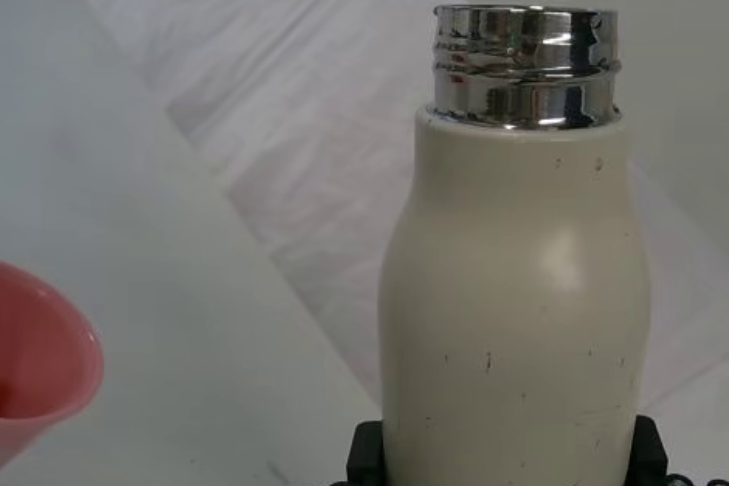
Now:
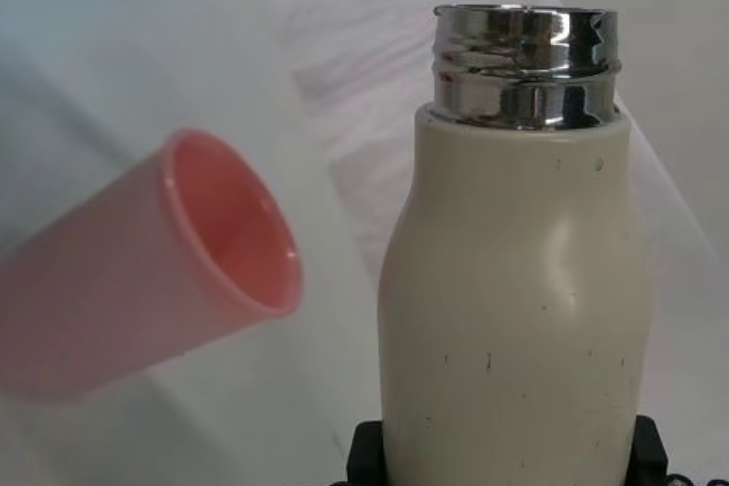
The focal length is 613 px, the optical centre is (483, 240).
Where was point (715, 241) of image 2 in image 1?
[637, 147]
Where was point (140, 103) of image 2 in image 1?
out of view
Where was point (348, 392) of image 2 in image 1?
[283, 416]
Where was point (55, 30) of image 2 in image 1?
out of view
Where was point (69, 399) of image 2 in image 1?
out of view
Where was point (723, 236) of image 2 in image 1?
[643, 140]
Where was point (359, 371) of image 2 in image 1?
[294, 391]
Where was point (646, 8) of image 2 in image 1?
out of view
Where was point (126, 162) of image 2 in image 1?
out of view
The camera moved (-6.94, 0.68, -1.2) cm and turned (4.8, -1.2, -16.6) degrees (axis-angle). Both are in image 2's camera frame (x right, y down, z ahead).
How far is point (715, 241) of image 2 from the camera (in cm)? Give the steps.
In image 1: (637, 147)
Lens distortion: small
Corrected for the turn = (637, 147) rotated by (-4.8, 1.2, 16.6) degrees = (662, 247)
Disparity in x = 662 - 715 = -53 px
Pixels from centre = 662 - 483 = 179 px
Depth = (focal length * move right - pixels from centre * move ahead) / disparity = (613 * (-6.94) - 179 * (-1.2)) / (-53) = (-4254.22 - (-214.8)) / (-53) = -4039.42 / (-53) = 76.2 cm
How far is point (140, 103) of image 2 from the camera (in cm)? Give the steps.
In image 1: out of view, so can't triangulate
Depth ≈ 34.5 cm
